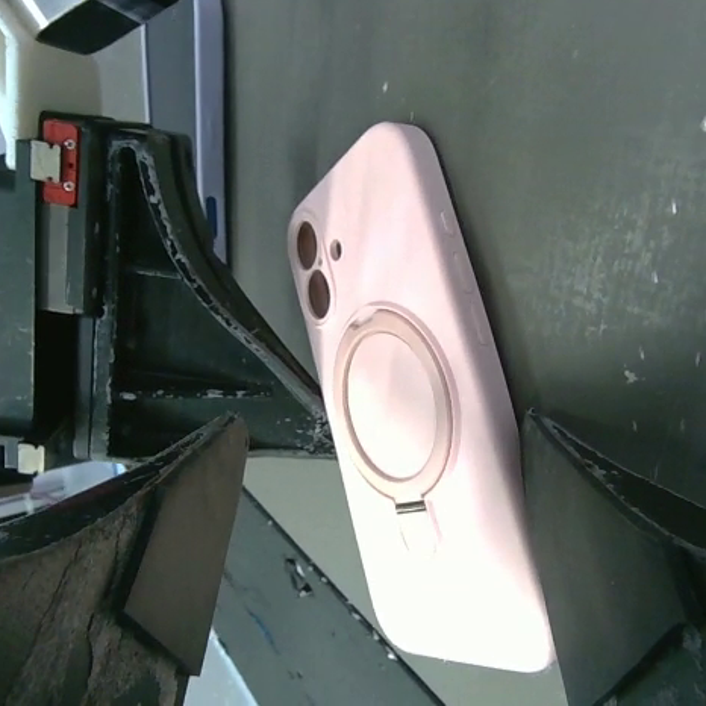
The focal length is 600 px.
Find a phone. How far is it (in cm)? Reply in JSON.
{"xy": [408, 365], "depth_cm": 16.7}
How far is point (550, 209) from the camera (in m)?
0.139
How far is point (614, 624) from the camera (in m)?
0.084
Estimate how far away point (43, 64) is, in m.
0.144
